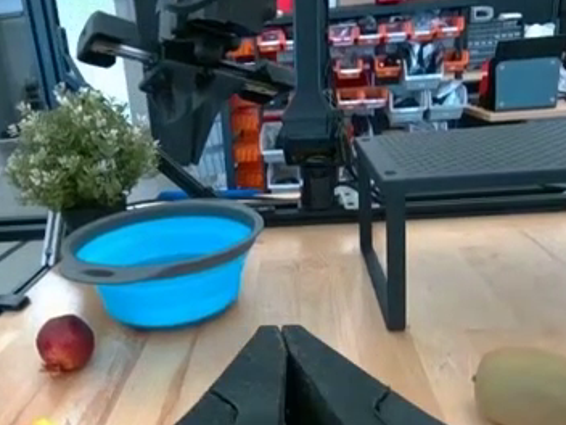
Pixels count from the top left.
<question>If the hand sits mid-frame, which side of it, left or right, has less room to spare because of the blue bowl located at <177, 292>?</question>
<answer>left</answer>
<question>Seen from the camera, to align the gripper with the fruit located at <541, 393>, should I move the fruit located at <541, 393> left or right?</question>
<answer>left</answer>
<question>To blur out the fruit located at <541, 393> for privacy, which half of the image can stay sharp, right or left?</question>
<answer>left</answer>
